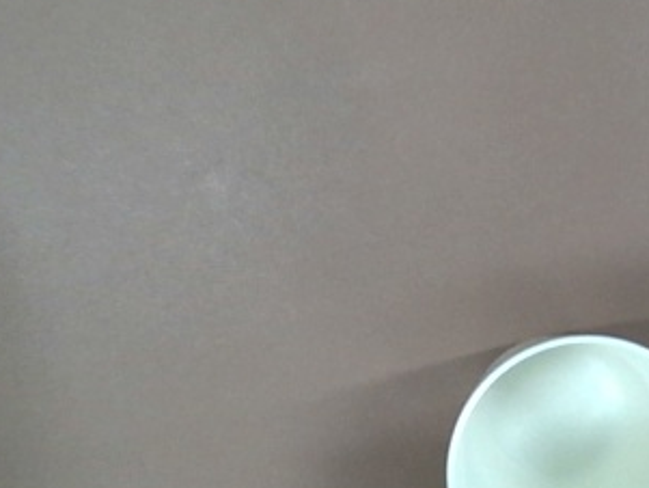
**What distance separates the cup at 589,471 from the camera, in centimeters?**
The depth is 29 centimeters.

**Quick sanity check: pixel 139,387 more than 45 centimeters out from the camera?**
no

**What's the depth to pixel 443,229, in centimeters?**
Maybe 30 centimeters.

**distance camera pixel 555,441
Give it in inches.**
Roughly 12 inches from the viewpoint.

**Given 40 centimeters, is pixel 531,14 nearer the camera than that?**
yes

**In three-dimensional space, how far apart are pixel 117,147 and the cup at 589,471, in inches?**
roughly 8 inches

